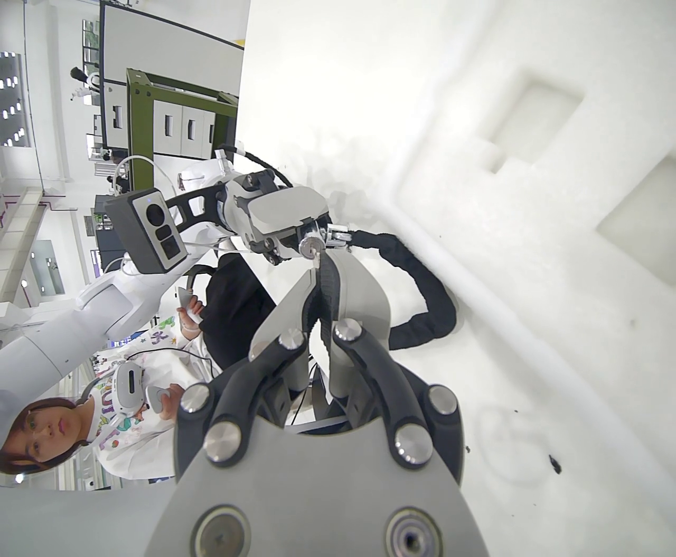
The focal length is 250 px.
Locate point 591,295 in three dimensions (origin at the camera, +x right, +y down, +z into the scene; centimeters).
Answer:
(14.5, 1.5, 12.7)

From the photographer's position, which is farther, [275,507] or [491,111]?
[491,111]

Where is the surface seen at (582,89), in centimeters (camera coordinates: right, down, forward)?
(13.6, -9.6, 11.8)

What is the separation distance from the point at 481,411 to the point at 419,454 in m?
0.226

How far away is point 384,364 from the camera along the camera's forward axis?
0.246 feet

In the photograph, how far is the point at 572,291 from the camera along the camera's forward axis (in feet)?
0.438

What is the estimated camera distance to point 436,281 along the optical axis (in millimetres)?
217

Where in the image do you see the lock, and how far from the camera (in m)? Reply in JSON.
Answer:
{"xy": [311, 245], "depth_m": 0.182}

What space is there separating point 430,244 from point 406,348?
0.135 m

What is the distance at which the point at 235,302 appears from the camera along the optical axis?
1.870 ft

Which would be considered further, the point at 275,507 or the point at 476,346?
the point at 476,346

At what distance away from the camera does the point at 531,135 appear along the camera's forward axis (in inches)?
5.73

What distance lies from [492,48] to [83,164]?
6987 mm

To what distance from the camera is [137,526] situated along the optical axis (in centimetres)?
27.2

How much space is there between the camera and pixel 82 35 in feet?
12.265

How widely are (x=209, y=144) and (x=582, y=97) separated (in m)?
2.016

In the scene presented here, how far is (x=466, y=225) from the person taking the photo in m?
0.174

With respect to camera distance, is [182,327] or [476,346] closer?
[476,346]
